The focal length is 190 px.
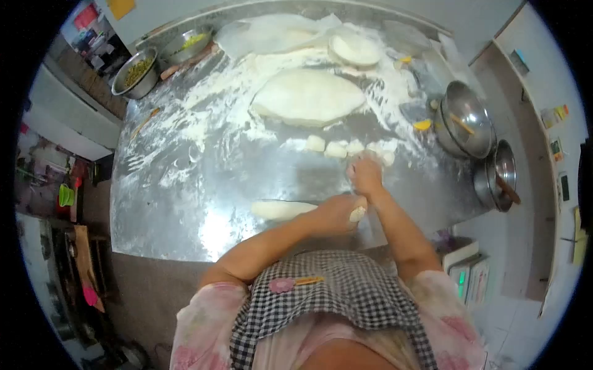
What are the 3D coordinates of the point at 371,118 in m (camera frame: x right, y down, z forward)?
(0.225, -0.225, 0.578)

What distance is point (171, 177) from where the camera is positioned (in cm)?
50.5

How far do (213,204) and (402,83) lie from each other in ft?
2.685

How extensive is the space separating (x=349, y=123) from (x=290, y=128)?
0.186 metres

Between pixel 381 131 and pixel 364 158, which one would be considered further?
pixel 381 131

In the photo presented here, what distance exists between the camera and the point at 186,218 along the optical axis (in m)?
0.490

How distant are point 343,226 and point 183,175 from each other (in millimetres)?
493

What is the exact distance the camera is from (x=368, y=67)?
0.616m

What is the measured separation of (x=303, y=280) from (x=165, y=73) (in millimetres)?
975

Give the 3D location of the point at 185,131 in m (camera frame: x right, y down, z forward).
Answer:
(-0.405, -0.186, 0.538)

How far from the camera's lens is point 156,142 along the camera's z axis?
1.724 ft

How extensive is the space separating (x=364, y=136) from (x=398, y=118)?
0.550ft

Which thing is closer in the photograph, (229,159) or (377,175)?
(377,175)

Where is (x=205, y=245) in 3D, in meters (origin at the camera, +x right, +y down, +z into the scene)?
(-0.287, 0.175, 0.485)

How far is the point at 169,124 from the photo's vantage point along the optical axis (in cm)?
54.1

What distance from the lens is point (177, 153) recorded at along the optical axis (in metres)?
0.522

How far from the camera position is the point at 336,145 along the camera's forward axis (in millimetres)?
536

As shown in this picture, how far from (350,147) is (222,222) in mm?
428

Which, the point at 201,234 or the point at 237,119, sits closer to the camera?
the point at 201,234

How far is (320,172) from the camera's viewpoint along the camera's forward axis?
0.545m

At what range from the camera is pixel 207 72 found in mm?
588
